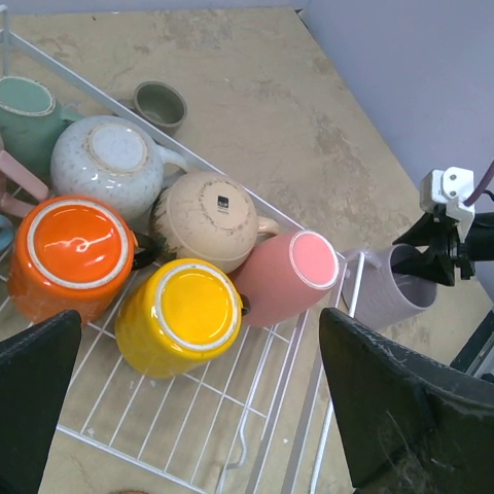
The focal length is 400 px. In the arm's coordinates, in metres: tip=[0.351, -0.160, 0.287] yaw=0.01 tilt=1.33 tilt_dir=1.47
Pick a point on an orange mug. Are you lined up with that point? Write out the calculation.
Orange mug: at (75, 257)
Where the gripper would land, going straight down: (82, 399)
Offset right in the image: about -0.036 m
Offset up in the image: about 0.078 m
Image right, in the arm's axes = (cos(yaw), sin(yaw)) = (cos(0.01), sin(0.01)) = (1.000, 0.010)
Image up, in the arm's axes = (-sin(yaw), cos(yaw)) = (-0.010, 1.000)
Move = offset right * image right + offset up * image up = -0.036 * (1.000, 0.010) + 0.078 * (-0.010, 1.000) = (-0.037, 0.078) m
Target = tip + move = (0.351, -0.160) + (-0.037, 0.078) = (0.314, -0.082) m
Distance to move = sqrt((-0.037)^2 + 0.078^2) = 0.086 m
Lined up (within 0.02 m)? 0.086 >= 0.02, so no
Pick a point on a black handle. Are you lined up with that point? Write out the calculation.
Black handle: at (144, 257)
Where the gripper would land, going straight down: (82, 399)
Offset right in the image: about 0.028 m
Offset up in the image: about 0.121 m
Image right, in the arm's axes = (cos(yaw), sin(yaw)) = (cos(0.01), sin(0.01)) = (1.000, 0.010)
Image up, in the arm's axes = (-sin(yaw), cos(yaw)) = (-0.010, 1.000)
Move = offset right * image right + offset up * image up = 0.028 * (1.000, 0.010) + 0.121 * (-0.010, 1.000) = (0.027, 0.121) m
Target = tip + move = (0.351, -0.160) + (0.027, 0.121) = (0.378, -0.039) m
Distance to move = sqrt(0.027^2 + 0.121^2) = 0.124 m
Lined up (within 0.02 m)? 0.124 >= 0.02, so no
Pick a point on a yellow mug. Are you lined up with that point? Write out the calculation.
Yellow mug: at (178, 321)
Where the gripper would land, going straight down: (82, 399)
Offset right in the image: about 0.043 m
Offset up in the image: about 0.045 m
Image right, in the arm's axes = (cos(yaw), sin(yaw)) = (cos(0.01), sin(0.01)) = (1.000, 0.010)
Image up, in the arm's axes = (-sin(yaw), cos(yaw)) = (-0.010, 1.000)
Move = offset right * image right + offset up * image up = 0.043 * (1.000, 0.010) + 0.045 * (-0.010, 1.000) = (0.043, 0.045) m
Target = tip + move = (0.351, -0.160) + (0.043, 0.045) = (0.394, -0.115) m
Distance to move = sqrt(0.043^2 + 0.045^2) = 0.062 m
Lined up (within 0.02 m)? 0.062 >= 0.02, so no
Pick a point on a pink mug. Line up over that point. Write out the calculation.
Pink mug: at (288, 273)
Where the gripper would land, going straight down: (82, 399)
Offset right in the image: about 0.136 m
Offset up in the image: about 0.095 m
Image right, in the arm's axes = (cos(yaw), sin(yaw)) = (cos(0.01), sin(0.01)) = (1.000, 0.010)
Image up, in the arm's axes = (-sin(yaw), cos(yaw)) = (-0.010, 1.000)
Move = offset right * image right + offset up * image up = 0.136 * (1.000, 0.010) + 0.095 * (-0.010, 1.000) = (0.135, 0.096) m
Target = tip + move = (0.351, -0.160) + (0.135, 0.096) = (0.486, -0.064) m
Distance to move = sqrt(0.135^2 + 0.096^2) = 0.166 m
Lined up already (within 0.02 m)? 0.166 >= 0.02, so no
